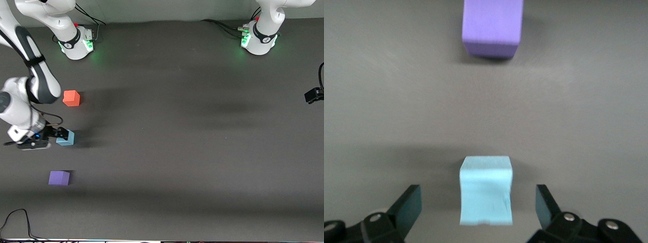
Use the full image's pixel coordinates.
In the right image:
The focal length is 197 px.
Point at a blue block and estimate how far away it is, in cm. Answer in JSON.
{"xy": [486, 195], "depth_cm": 19.2}
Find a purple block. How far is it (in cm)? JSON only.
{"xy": [492, 26], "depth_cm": 21.0}
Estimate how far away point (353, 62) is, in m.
0.27
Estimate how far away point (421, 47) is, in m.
0.27
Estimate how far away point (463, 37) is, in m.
0.21
